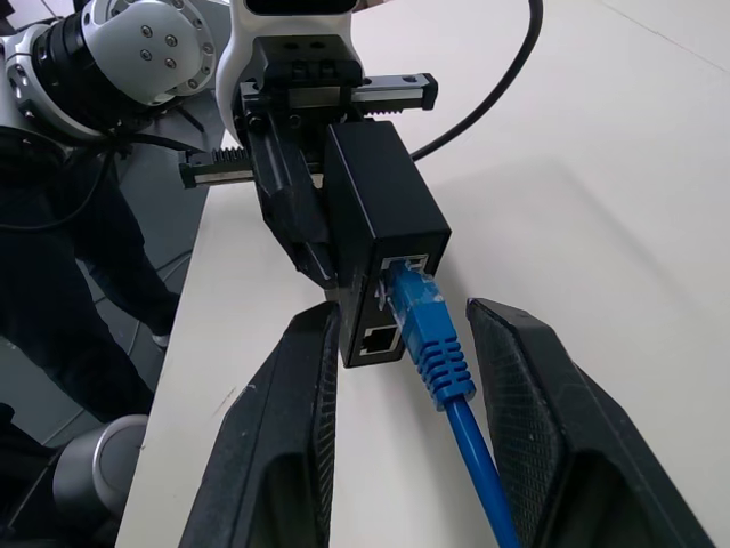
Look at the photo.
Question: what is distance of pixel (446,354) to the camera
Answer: 9.8 cm

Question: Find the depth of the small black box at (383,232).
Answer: 10.6 cm

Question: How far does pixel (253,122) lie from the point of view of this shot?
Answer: 14.9 cm

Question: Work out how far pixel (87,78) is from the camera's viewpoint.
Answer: 22.4 cm

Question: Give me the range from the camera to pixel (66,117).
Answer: 23.7 cm

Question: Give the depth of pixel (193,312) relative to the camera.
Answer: 25.8 cm

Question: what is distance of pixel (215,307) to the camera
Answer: 25.8 cm

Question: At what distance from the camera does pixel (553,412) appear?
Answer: 6.2 cm

